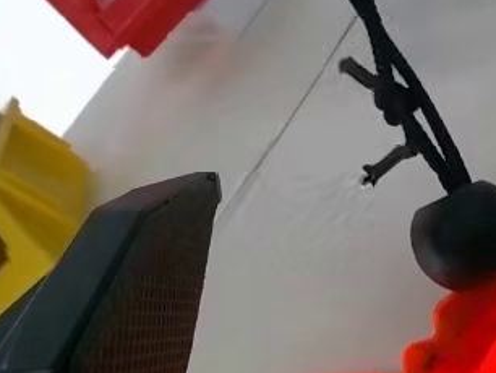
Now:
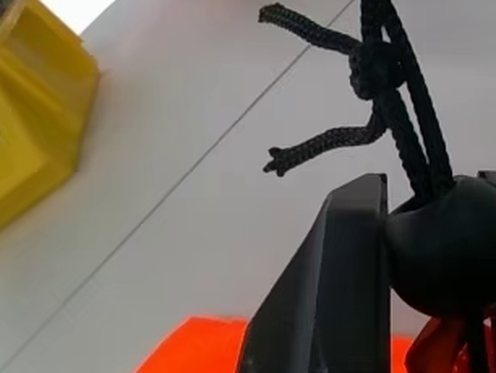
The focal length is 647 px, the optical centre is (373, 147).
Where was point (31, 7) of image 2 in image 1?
[18, 123]
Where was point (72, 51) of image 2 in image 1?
[61, 156]
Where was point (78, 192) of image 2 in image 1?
hidden
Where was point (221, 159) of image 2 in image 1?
[231, 235]
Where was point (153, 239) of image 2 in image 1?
hidden
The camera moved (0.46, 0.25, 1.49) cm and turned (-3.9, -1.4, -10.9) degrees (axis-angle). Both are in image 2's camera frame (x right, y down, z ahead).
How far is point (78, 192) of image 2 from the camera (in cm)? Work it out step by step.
Same point in image 1: hidden, so can't triangulate
Depth ≈ 34.5 cm
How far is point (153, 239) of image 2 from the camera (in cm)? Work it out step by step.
Same point in image 1: hidden, so can't triangulate
Depth ≈ 26.5 cm
